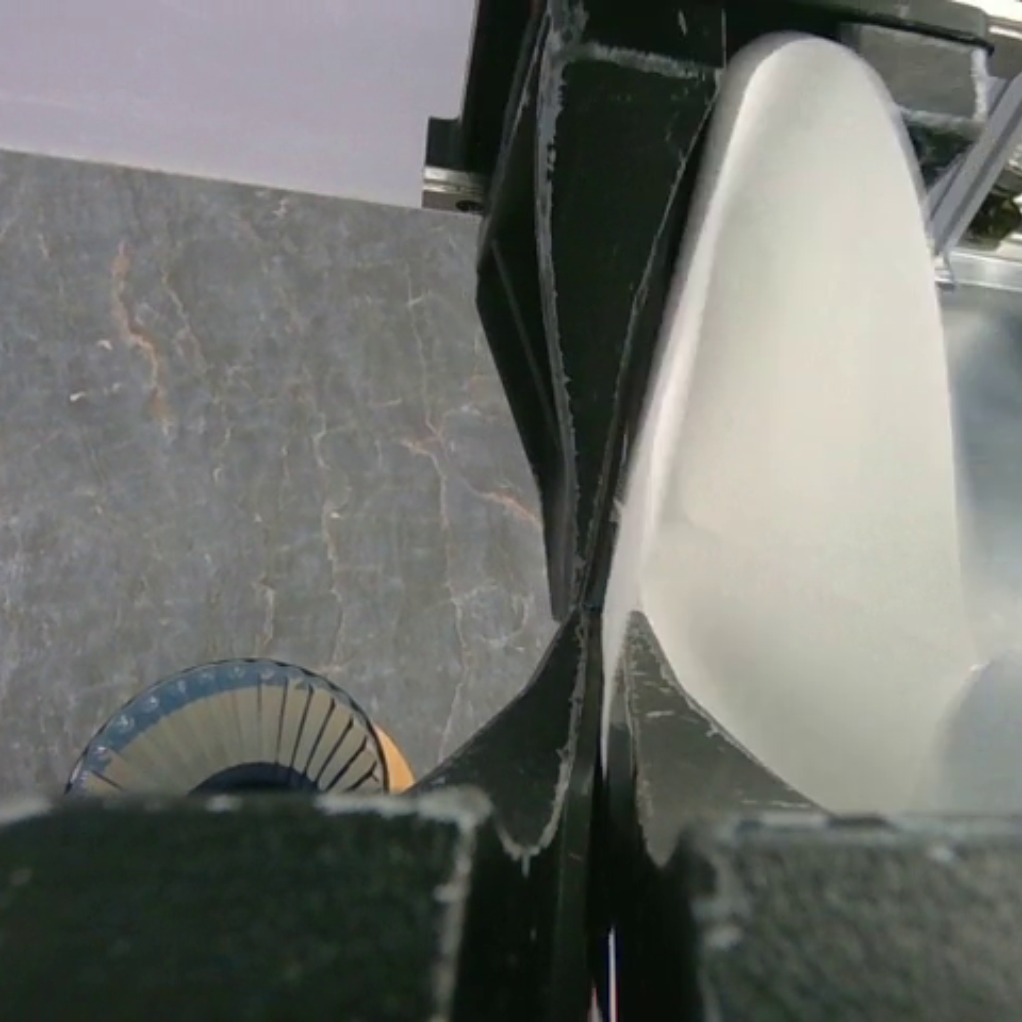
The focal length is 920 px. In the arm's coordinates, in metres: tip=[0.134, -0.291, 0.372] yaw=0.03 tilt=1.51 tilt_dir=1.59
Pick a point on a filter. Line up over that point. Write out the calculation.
Filter: at (241, 724)
Where the gripper would land: (490, 989)
Error right in the image ≈ -0.103 m
Error up in the image ≈ 0.060 m
Image right, in the arm's axes = (cos(yaw), sin(yaw)) = (cos(0.03), sin(0.03)) = (1.000, 0.030)
Image up, in the arm's axes = (-sin(yaw), cos(yaw)) = (-0.030, 1.000)
Move = error right × image right + error up × image up = -0.103 × (1.000, 0.030) + 0.060 × (-0.030, 1.000) = (-0.105, 0.057) m
Goal = tip + move = (0.134, -0.291) + (-0.105, 0.057) = (0.029, -0.234) m
Distance to move = √((-0.105)² + 0.057²) = 0.119 m
Already lined up (within 0.02 m)? 0.119 ≥ 0.02, so no
